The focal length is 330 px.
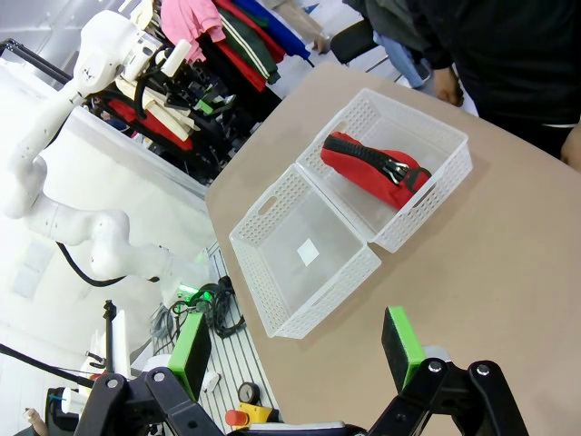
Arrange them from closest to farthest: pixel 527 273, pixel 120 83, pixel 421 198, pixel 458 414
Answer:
pixel 458 414 < pixel 527 273 < pixel 421 198 < pixel 120 83

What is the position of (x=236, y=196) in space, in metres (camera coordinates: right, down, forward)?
(-0.152, -0.077, 0.914)

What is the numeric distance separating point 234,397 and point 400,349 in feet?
2.584

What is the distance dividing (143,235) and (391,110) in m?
1.834

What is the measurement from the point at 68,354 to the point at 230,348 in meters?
2.234

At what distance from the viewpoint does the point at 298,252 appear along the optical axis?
0.646 meters

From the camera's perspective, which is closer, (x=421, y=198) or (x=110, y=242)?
(x=421, y=198)

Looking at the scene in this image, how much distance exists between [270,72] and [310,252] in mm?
1546

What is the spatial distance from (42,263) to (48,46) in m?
2.931

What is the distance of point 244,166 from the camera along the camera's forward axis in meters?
0.970

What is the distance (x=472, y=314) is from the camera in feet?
1.224

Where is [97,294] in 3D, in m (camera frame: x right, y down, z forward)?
(-1.427, 0.521, 2.114)

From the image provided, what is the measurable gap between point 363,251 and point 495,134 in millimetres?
297

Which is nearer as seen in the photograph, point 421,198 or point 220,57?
point 421,198

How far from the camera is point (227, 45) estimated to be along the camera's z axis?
1.669 m

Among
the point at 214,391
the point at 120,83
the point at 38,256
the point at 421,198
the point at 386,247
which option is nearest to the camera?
the point at 421,198

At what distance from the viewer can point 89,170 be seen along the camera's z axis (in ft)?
5.420

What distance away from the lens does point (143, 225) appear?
6.455 feet

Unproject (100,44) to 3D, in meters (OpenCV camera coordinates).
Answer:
(-0.385, -0.364, 0.518)

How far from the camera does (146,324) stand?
244.9 cm

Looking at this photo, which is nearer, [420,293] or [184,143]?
[420,293]

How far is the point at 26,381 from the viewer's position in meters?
1.747

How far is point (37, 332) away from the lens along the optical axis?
194.8 cm
